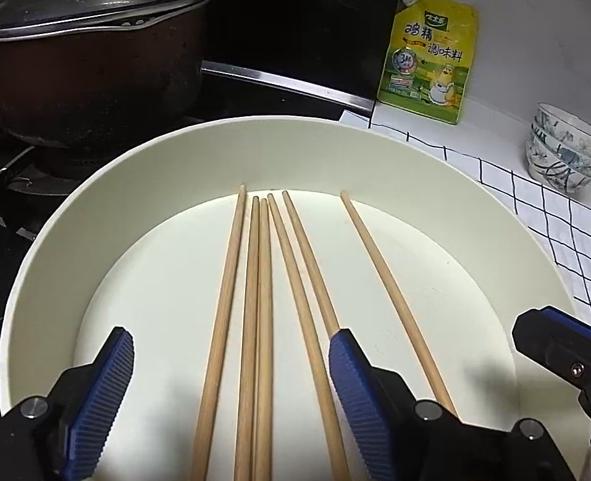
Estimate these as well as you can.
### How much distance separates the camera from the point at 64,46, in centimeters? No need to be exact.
17

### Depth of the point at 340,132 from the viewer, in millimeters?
257

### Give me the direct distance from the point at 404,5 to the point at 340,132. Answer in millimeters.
327

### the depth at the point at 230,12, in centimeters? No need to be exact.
44

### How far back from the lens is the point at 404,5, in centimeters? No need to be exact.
43

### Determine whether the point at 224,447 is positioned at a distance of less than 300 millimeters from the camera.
Yes.

